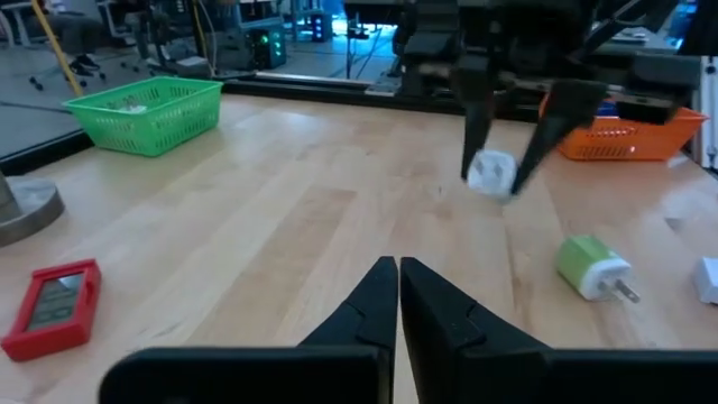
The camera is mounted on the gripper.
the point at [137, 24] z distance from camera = 371 centimetres
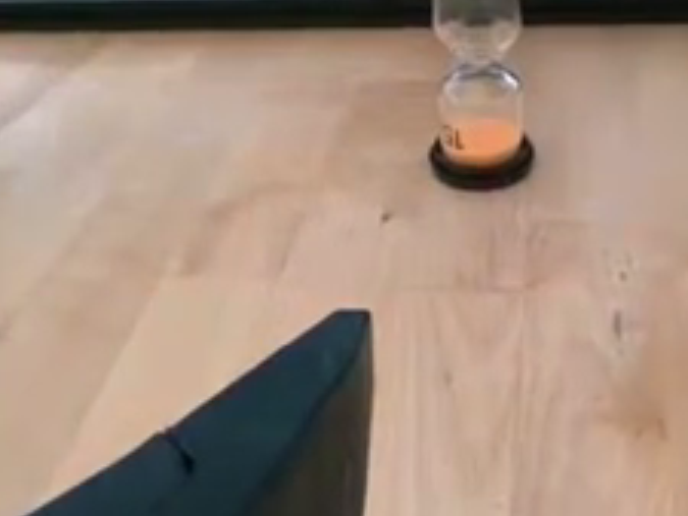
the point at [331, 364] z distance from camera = 9 centimetres
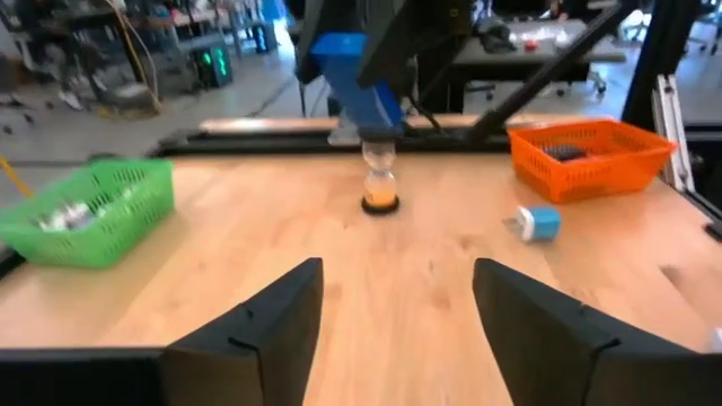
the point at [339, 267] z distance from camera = 35 centimetres
